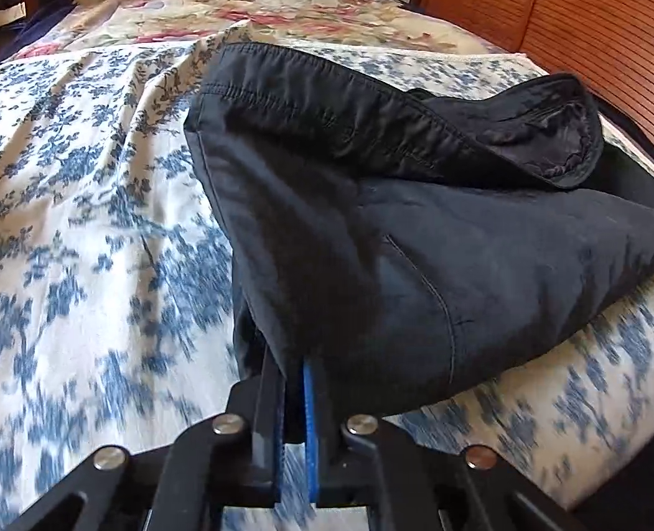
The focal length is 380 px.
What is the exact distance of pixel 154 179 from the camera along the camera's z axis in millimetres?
303

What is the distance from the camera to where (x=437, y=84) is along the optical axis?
2.115ft

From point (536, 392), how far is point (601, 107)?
89.6 centimetres

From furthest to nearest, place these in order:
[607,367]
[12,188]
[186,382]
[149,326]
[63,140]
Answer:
1. [63,140]
2. [12,188]
3. [607,367]
4. [149,326]
5. [186,382]

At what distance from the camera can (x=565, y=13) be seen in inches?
32.41

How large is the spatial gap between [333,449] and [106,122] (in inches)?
16.44

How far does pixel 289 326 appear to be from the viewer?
0.378 ft

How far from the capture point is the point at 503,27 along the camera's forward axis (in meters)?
1.085

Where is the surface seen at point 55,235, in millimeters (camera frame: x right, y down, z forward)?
(-199, -20, 230)

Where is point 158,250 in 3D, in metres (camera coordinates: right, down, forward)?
(-0.114, -0.009, 0.242)

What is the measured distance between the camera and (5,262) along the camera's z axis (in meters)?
0.200

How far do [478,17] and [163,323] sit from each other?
5.171 feet

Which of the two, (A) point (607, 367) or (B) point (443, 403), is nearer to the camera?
(B) point (443, 403)

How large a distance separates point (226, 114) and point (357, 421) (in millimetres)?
142

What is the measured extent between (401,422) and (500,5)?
148.6 centimetres

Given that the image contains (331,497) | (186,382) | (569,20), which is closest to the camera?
(331,497)

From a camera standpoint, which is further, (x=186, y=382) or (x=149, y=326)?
(x=149, y=326)

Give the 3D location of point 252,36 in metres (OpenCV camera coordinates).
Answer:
(-0.135, -0.436, 0.625)

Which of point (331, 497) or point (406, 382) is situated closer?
point (331, 497)

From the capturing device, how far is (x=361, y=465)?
0.228 feet

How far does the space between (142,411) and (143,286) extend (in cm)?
8.6

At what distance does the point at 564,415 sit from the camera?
0.195 metres

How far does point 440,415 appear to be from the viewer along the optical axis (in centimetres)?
18.5
